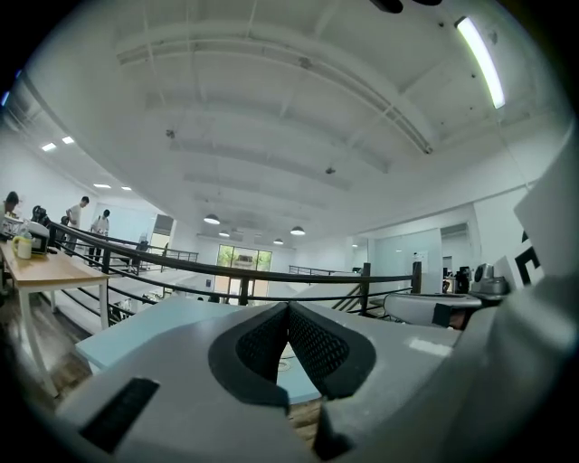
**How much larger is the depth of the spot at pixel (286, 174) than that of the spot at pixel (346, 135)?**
The range offset of the spot at pixel (286, 174) beyond the spot at pixel (346, 135) is 1.50 meters.

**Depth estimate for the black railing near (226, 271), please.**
The black railing near (226, 271) is at a depth of 1.06 meters.

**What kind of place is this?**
It is a bright indoor workspace on an upper level with a railing and a high white ceiling.

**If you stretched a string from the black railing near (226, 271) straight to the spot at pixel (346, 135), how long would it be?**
The actual distance between the black railing near (226, 271) and the spot at pixel (346, 135) is close to 3.26 meters.

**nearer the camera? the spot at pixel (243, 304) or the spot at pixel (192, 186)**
In the comparison between the spot at pixel (243, 304) and the spot at pixel (192, 186), the closer to the camera is the spot at pixel (243, 304).

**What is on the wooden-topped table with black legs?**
Its legs are white, not black.

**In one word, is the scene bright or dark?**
Bright

